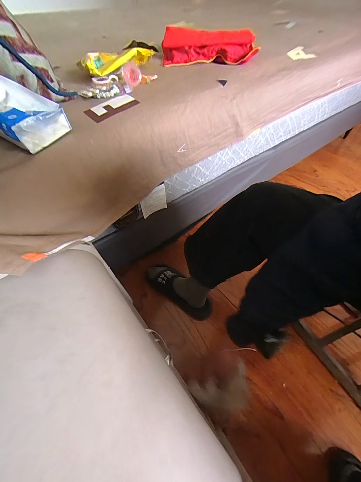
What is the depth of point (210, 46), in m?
0.544
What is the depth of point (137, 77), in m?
0.471
